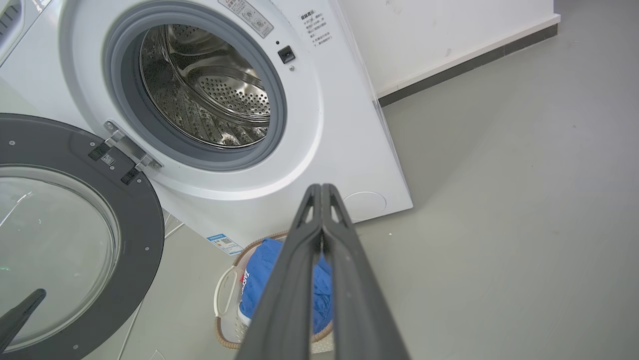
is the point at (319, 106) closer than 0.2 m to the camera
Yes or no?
no
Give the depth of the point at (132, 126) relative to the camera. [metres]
0.515 m
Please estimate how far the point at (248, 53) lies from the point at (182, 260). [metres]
0.945 m
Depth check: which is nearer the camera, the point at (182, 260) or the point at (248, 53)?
the point at (248, 53)
